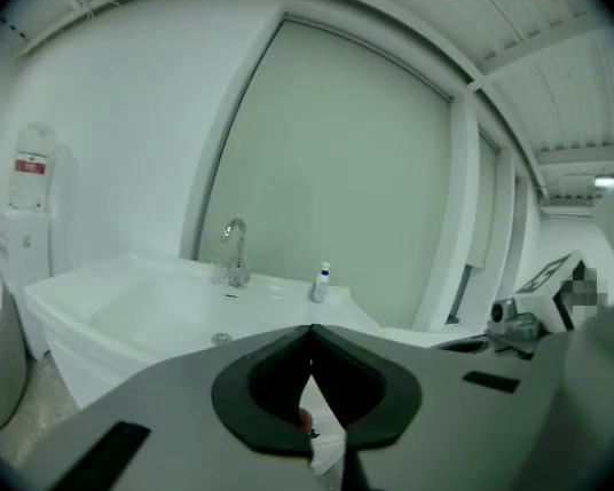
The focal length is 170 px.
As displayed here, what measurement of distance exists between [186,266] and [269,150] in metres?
0.64

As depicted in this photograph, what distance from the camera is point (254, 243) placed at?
0.81 m

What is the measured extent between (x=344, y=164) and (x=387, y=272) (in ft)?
2.29

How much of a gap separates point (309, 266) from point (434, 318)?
1001 mm

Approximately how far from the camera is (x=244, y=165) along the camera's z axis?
0.76 m

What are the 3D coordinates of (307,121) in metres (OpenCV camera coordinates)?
(0.002, -0.647, 0.788)

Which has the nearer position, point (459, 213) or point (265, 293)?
point (265, 293)

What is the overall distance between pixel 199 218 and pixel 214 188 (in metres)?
0.16

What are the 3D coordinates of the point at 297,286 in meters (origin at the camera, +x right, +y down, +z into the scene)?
(-0.041, 0.173, 0.712)

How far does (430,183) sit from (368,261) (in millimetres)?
723

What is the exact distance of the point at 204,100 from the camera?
545 mm

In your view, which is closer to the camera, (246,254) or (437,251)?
(246,254)

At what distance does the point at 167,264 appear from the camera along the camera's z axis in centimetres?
56.9

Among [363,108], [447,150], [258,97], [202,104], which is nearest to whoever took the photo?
[202,104]

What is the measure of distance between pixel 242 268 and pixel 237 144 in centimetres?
59.6

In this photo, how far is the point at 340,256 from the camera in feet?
3.03

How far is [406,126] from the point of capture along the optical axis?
3.002 feet

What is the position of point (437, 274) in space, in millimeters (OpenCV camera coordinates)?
(935, 208, 1061)

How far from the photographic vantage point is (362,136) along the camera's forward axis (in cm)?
86.1

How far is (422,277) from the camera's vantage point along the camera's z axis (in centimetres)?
109.5

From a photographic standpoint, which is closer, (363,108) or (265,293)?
(265,293)

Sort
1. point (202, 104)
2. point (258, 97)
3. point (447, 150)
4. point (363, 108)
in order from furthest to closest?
point (447, 150) > point (363, 108) > point (258, 97) > point (202, 104)

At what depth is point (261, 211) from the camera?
80.2cm
